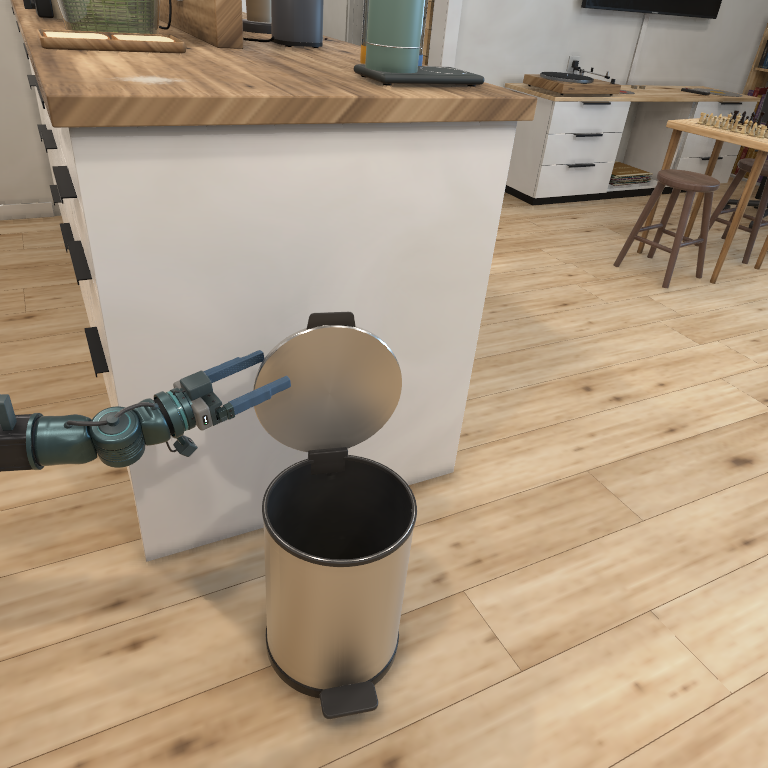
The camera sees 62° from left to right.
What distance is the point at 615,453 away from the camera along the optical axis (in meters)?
1.761

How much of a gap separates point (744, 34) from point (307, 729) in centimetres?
510.8

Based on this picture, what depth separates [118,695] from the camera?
107.7cm

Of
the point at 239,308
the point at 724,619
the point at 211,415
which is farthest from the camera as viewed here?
the point at 724,619

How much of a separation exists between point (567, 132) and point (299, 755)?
3.378 metres

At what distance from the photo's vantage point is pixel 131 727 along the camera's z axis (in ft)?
3.393

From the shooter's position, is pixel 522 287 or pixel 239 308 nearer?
pixel 239 308

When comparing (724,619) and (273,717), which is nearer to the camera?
(273,717)

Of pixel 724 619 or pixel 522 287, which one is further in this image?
pixel 522 287

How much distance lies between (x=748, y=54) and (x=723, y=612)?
4556 mm

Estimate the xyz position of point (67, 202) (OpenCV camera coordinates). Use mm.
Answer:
(-812, -465, 1623)

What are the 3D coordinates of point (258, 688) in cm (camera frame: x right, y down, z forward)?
(-21.9, 53.3, 110.7)

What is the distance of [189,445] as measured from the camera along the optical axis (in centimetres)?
95.5

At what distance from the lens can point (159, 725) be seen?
1040mm

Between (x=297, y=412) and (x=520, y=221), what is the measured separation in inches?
107.11

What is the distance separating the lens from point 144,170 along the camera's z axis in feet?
3.038

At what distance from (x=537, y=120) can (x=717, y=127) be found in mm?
1007

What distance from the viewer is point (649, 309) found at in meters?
2.603

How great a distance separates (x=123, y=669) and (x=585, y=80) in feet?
11.508

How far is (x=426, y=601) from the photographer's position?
50.81 inches

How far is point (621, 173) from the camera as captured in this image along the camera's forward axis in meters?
4.010

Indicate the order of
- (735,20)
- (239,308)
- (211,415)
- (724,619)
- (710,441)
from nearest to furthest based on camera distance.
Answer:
(211,415), (239,308), (724,619), (710,441), (735,20)

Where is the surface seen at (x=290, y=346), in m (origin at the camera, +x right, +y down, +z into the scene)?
(-0.146, -0.058, 0.986)
